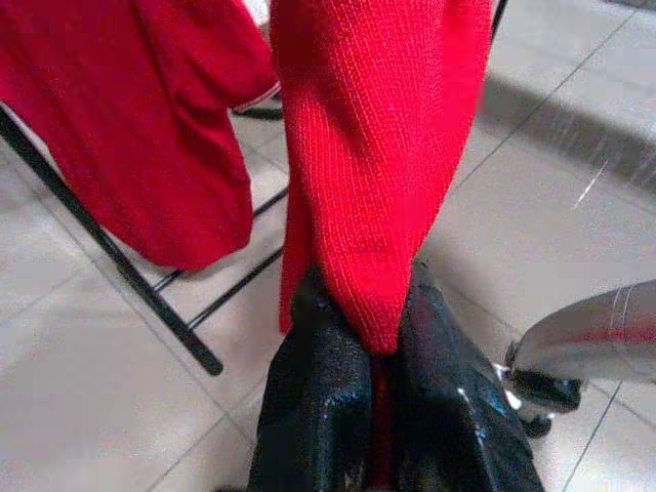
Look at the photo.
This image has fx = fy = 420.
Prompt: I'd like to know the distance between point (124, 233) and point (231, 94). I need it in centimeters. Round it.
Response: 36 cm

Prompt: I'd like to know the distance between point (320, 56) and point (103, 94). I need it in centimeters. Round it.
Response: 57 cm

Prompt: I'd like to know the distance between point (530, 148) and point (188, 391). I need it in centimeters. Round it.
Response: 109 cm

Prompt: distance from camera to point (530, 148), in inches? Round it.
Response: 47 in

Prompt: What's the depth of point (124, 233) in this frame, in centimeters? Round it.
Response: 74 cm

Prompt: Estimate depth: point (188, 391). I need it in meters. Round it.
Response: 0.82 m

